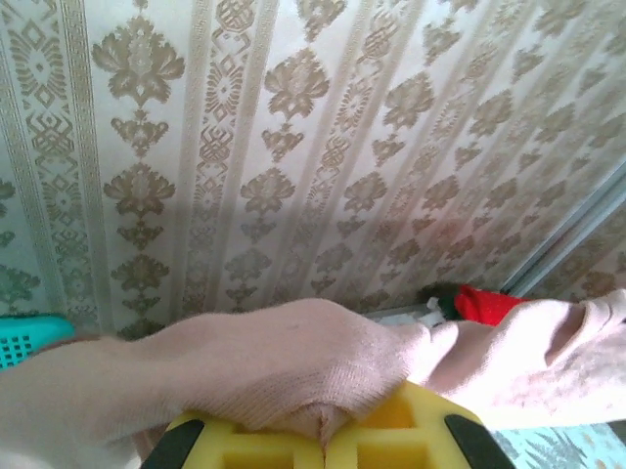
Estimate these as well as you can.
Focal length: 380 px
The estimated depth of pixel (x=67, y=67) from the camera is 29.2 centimeters.
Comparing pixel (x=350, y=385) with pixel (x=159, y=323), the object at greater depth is pixel (x=159, y=323).
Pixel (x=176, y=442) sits 5.8 centimeters from the camera.
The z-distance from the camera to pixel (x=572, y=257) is 83.6 centimeters.
